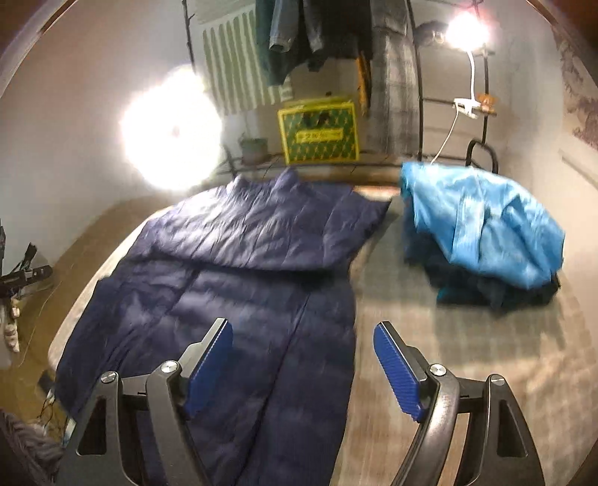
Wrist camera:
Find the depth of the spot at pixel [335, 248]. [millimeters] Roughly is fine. 322 mm
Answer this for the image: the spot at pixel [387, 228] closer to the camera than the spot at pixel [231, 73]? Yes
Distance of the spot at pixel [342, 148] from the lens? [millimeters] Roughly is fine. 904 mm
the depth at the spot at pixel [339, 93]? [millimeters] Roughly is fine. 884 mm
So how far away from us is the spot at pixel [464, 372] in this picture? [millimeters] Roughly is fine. 185 mm
